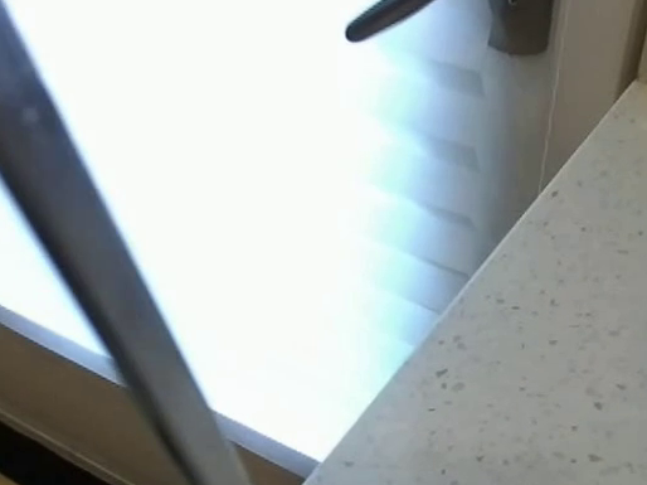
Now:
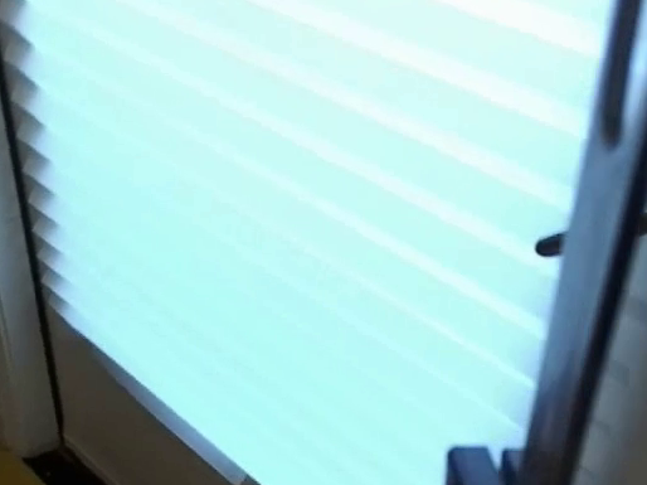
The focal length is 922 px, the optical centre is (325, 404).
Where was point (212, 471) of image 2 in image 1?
[105, 382]
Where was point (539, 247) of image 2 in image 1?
[349, 32]
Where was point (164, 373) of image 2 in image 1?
[22, 289]
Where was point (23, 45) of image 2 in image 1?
out of view
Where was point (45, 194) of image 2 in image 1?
out of view
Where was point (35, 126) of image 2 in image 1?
out of view
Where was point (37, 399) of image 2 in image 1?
out of view
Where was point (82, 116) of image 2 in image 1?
out of view
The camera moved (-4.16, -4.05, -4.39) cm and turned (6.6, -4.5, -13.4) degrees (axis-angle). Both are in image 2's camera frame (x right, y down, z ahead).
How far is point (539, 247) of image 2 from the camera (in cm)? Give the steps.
Match in image 1: (349, 32)
Lens distortion: small
Without the rotation = (349, 32) rotated by (-6.6, 4.5, 13.4) degrees = (490, 170)
Parallax in y = 170 − 247 = -77 px
Pixels from centre = 170 − 404 = -234 px
Depth = (focal length × move down − pixels from centre × move ahead) / parallax = (922 × (-4.05) − (-234) × (-4.39)) / (-77) = (-3734.1 − 1027.26) / (-77) = -4761.36 / (-77) = 61.8 cm
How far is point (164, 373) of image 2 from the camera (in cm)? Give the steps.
Match in image 1: (22, 289)
Lens distortion: small
Without the rotation = (22, 289) rotated by (-6.6, 4.5, 13.4) degrees = (124, 340)
Parallax in x = 124 − 164 = -40 px
Pixels from centre = 124 − 325 = -201 px
Depth = (focal length × move right − pixels from centre × move ahead) / parallax = (922 × (-4.16) − (-201) × (-4.39)) / (-40) = (-3835.52 − 882.39) / (-40) = -4717.91 / (-40) = 117.9 cm
